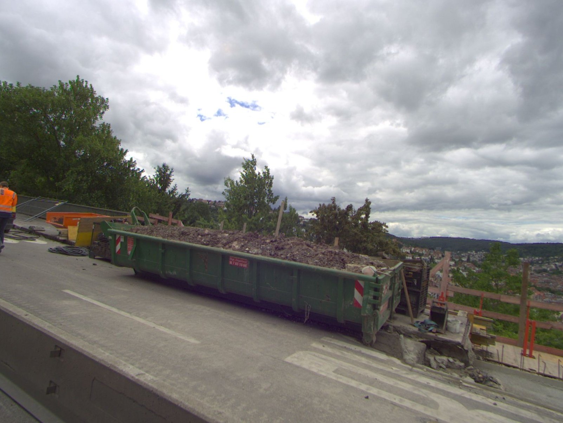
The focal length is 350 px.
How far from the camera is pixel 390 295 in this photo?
5467mm

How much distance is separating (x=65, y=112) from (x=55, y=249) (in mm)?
16521

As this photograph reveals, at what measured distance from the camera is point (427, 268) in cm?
746

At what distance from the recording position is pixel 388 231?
17361 millimetres

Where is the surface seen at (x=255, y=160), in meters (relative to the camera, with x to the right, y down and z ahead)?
(-1.60, -2.99, 21.12)

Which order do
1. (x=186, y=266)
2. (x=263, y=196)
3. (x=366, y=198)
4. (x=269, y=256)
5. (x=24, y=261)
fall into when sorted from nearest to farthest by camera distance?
(x=269, y=256), (x=186, y=266), (x=24, y=261), (x=366, y=198), (x=263, y=196)

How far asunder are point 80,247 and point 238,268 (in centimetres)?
683

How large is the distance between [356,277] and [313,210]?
46.0ft

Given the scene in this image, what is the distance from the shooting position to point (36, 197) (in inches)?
927

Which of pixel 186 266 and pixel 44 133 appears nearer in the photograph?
pixel 186 266

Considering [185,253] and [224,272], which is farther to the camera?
[185,253]

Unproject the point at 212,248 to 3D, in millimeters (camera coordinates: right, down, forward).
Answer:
(-1339, 691, 6671)

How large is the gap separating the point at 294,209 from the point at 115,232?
1516 centimetres

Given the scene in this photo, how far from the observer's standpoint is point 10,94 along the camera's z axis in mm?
20695

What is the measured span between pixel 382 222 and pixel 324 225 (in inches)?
107

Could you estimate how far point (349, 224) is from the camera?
55.9 feet

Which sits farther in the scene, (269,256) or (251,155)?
(251,155)

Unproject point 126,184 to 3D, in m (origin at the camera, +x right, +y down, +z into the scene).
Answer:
(-11.00, -1.81, 24.26)

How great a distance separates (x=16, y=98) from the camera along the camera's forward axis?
2103cm

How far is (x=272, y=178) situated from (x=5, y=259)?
1464 cm

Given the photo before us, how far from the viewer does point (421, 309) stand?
7.02 meters

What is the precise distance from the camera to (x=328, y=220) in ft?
62.2

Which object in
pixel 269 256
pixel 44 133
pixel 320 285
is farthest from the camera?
pixel 44 133
